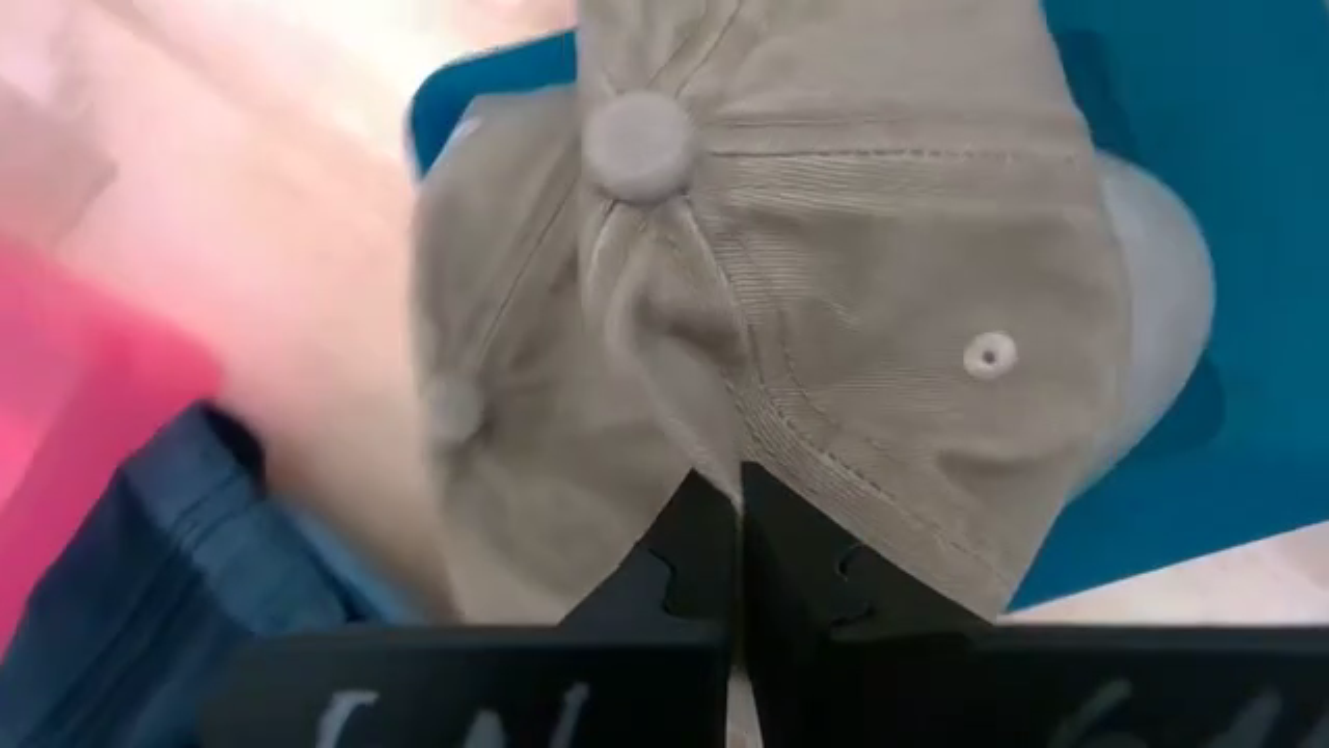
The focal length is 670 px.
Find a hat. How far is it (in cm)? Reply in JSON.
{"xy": [833, 291], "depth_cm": 11.2}
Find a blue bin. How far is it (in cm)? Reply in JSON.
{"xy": [1203, 125], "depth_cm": 22.2}
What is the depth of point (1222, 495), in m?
0.198
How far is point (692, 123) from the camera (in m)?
0.100
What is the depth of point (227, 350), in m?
0.250
